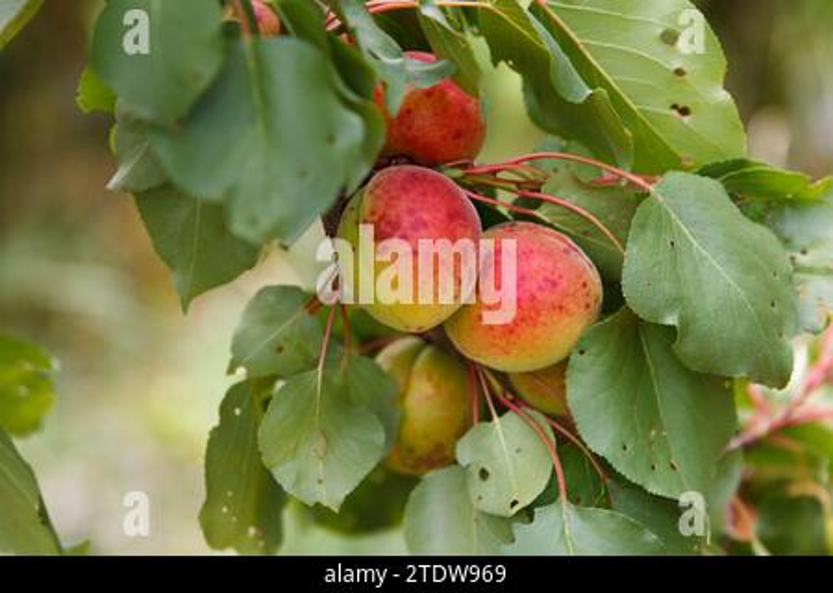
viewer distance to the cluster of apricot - 0.473 m
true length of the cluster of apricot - 0.118 m
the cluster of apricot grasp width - 0.065 m
